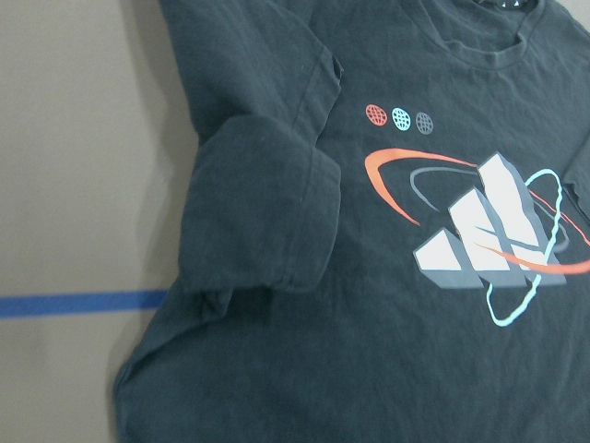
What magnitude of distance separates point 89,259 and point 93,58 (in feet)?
0.360

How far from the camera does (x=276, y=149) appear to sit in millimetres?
221

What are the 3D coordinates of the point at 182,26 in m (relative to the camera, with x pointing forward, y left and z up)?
(0.230, 0.061, 0.106)

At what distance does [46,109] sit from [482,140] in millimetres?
315

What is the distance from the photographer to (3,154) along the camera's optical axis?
0.205 meters

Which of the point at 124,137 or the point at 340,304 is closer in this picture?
the point at 124,137

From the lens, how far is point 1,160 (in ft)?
0.670

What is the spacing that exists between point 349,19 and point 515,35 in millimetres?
194

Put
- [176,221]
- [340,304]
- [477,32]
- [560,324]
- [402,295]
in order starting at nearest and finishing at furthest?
[176,221] < [340,304] < [402,295] < [560,324] < [477,32]

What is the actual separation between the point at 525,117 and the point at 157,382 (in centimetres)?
37.2

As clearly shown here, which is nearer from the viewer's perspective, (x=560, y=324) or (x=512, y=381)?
(x=512, y=381)

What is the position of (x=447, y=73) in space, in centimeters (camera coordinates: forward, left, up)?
(34.9, -12.4, 12.2)

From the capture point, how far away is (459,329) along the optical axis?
306 millimetres

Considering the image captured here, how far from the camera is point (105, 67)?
234mm

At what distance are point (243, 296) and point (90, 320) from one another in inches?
3.08

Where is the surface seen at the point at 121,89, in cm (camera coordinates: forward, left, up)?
(23.6, 9.6, 7.4)

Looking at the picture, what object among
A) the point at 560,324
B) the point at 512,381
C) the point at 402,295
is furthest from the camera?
the point at 560,324

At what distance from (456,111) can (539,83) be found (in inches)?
4.91

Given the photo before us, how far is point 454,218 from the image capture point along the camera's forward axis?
0.326m

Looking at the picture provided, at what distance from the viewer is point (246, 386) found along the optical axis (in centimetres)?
23.3

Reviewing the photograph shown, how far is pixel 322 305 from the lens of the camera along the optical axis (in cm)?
26.2

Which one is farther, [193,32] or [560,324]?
[560,324]

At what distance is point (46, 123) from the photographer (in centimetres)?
21.6
